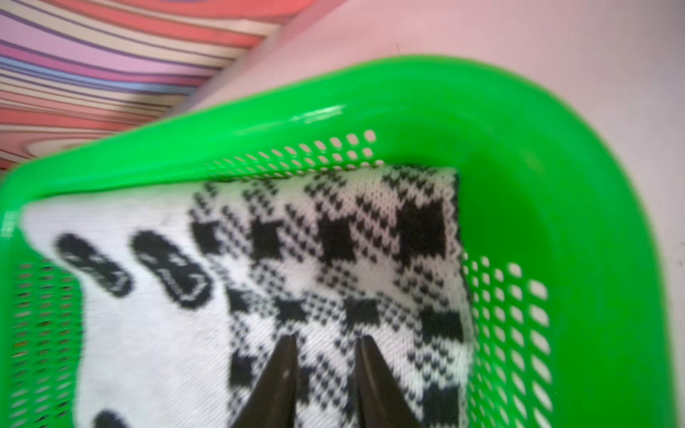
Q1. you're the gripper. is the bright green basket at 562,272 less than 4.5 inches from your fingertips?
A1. yep

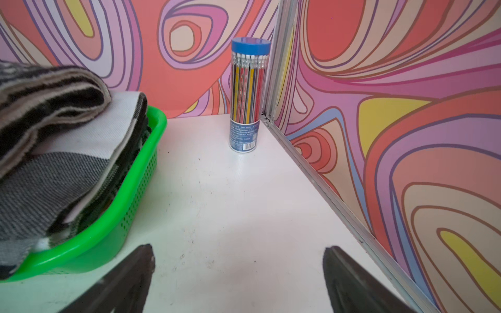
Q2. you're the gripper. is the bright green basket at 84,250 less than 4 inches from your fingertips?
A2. nope

